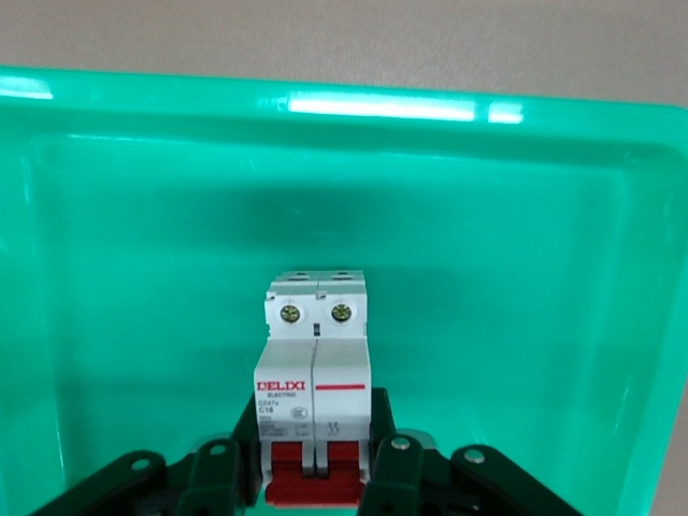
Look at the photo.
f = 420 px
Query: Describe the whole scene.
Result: A black gripper holds a white two-pole circuit breaker with a red switch at the bottom of the view. Behind it is a shiny green plastic tray, which is otherwise empty where it can be seen. The tray rests on a plain beige-grey surface.
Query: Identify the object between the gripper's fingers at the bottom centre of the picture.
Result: It is a white circuit breaker with a red switch.
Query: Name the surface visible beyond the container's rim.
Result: A plain beige-grey surface
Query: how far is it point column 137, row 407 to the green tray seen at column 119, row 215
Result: About 10.5 centimetres.
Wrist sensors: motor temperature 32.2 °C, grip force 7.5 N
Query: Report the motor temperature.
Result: The motor temperature is 32.2 °C.
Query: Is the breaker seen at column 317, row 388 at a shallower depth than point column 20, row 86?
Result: Yes.
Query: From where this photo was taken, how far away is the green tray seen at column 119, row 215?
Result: About 20.0 centimetres.
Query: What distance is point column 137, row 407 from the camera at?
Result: About 22.5 centimetres.
